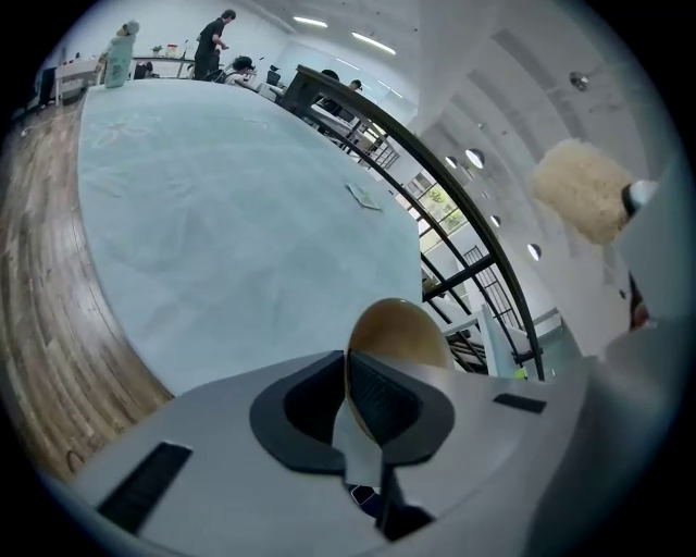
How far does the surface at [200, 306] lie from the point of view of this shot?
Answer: 9.8 cm
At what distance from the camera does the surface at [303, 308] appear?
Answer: 15.4 cm
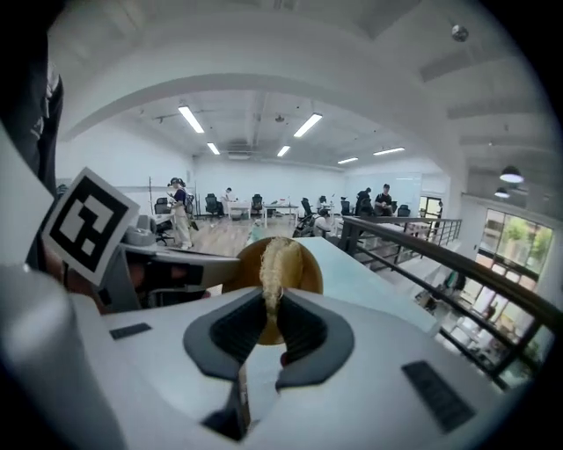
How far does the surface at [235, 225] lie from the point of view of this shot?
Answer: 462.3 cm
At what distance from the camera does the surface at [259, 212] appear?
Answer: 636.4 cm
